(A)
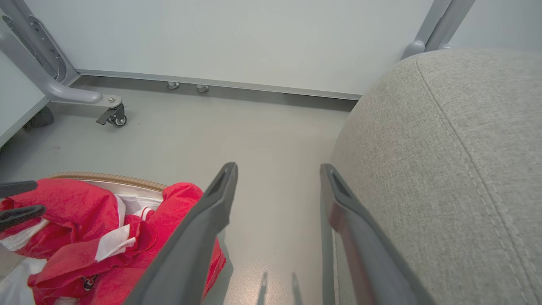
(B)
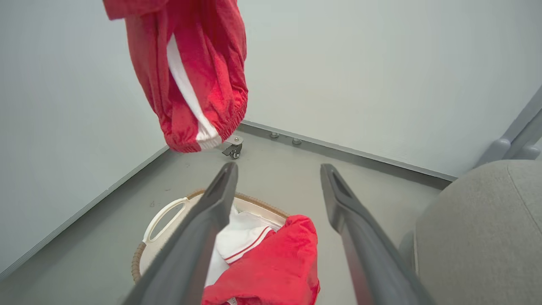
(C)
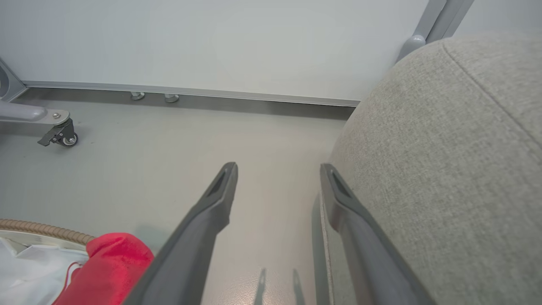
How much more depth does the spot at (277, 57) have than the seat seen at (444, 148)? Around 319 mm.
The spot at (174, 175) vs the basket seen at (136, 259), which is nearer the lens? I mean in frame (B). The basket seen at (136, 259).
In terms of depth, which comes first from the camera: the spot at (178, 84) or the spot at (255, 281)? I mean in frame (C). The spot at (255, 281).
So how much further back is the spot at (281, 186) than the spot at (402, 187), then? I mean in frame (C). Around 303 mm.
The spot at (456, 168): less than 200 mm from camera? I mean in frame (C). Yes.
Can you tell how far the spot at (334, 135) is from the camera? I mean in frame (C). Around 526 mm.
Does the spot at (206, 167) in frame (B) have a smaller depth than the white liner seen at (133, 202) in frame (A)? No.
